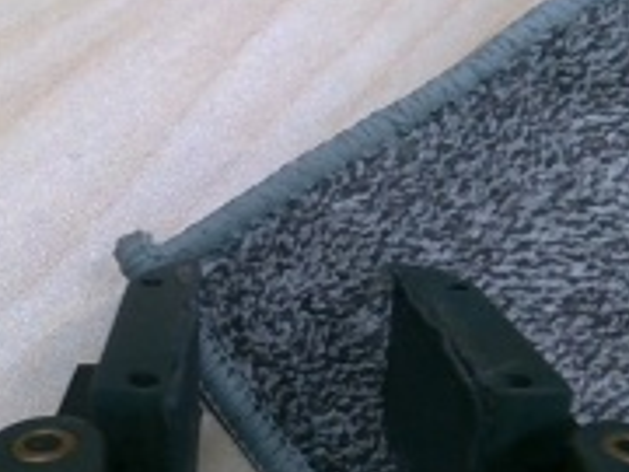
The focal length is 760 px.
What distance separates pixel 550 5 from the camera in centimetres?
14.7

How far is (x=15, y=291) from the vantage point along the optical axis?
11.3 centimetres

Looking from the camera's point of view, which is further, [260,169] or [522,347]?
[260,169]

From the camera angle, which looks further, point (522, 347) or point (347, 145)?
point (347, 145)

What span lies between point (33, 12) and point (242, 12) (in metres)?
0.04

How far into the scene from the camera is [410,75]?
13.9 centimetres

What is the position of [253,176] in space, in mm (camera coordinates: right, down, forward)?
(-10, -10, 127)

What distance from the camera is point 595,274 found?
0.355 ft

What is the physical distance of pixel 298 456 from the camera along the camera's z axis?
107 mm

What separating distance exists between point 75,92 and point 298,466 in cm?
7.3

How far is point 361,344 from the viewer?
0.330ft

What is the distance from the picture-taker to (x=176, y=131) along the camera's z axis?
0.13 meters

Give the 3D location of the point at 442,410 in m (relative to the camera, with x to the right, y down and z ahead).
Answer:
(0.013, 0.018, 0.078)

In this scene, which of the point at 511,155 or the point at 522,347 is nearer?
the point at 522,347

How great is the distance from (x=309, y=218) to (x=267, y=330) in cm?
2.6

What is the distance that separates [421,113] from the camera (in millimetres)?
134

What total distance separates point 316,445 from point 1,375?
48 mm

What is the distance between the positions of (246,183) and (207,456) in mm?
45

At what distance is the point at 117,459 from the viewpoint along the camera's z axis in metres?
0.07

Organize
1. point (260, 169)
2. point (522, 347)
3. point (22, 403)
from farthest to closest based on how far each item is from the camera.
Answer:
point (260, 169), point (22, 403), point (522, 347)

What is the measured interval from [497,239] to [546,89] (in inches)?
1.64

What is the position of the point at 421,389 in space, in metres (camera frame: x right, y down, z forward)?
(0.011, 0.017, 0.083)

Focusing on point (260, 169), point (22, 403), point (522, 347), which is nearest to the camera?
point (522, 347)
